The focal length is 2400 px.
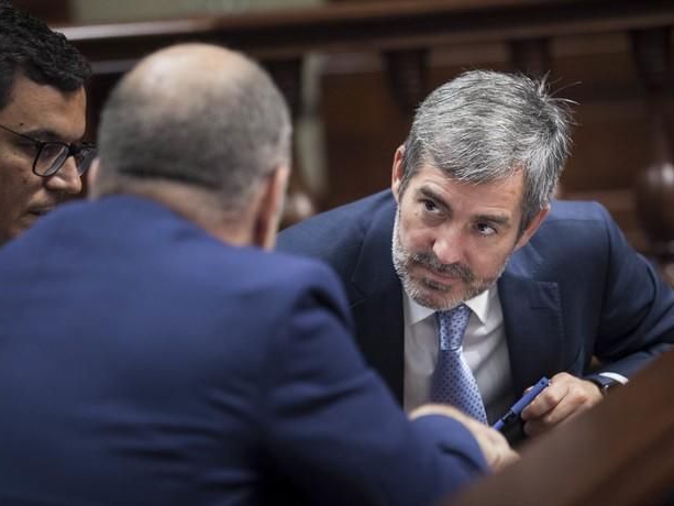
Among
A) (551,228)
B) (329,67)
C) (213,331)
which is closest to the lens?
(213,331)

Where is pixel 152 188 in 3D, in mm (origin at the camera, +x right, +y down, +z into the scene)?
(-221, -77, 2873)

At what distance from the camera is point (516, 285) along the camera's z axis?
5.04m

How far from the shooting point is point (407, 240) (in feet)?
15.2

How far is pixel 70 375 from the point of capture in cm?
266

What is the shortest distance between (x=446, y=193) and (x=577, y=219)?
0.86 meters

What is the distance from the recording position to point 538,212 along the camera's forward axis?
191 inches

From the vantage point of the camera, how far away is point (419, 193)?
15.1ft

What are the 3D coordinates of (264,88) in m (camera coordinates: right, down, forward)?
(-0.09, -0.20, 2.91)

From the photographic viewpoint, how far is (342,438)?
8.80ft

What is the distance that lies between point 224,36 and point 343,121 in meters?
3.04

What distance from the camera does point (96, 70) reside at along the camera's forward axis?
7168 millimetres

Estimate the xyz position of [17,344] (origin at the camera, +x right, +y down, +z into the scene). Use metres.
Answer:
(-0.36, 0.10, 2.73)

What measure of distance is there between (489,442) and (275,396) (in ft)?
2.60

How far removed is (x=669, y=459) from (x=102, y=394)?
0.75 m

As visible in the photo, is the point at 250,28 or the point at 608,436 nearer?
the point at 608,436

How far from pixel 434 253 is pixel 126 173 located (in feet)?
5.72

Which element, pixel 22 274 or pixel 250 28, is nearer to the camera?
pixel 22 274

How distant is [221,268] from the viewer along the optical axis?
8.89 ft

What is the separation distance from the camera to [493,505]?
8.20 feet

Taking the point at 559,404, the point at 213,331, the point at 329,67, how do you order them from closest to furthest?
1. the point at 213,331
2. the point at 559,404
3. the point at 329,67

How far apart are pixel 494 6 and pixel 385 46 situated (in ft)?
1.16

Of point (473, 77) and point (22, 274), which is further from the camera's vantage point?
point (473, 77)
